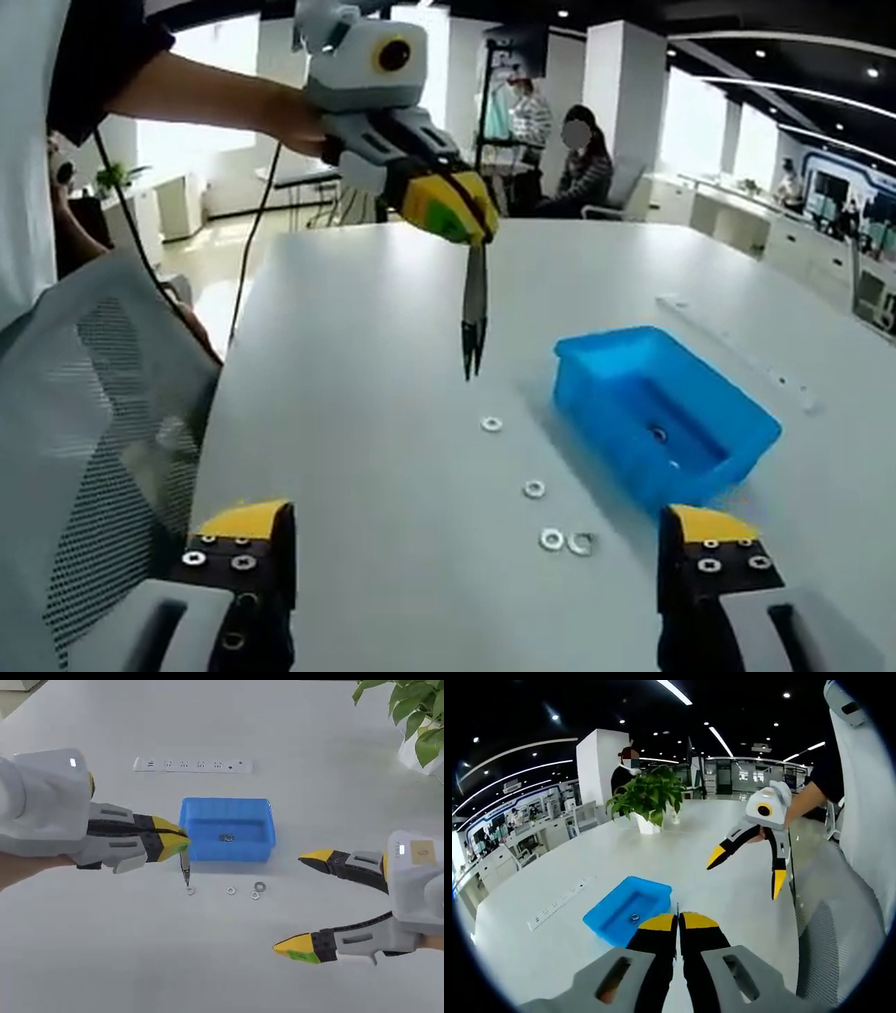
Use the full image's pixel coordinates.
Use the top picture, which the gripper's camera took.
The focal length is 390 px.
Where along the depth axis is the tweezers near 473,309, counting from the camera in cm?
22.1 centimetres
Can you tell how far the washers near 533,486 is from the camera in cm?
24.0 centimetres
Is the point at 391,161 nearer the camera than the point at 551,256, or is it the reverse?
the point at 391,161
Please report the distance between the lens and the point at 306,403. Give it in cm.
30.6 centimetres
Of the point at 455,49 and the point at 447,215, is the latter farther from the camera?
no
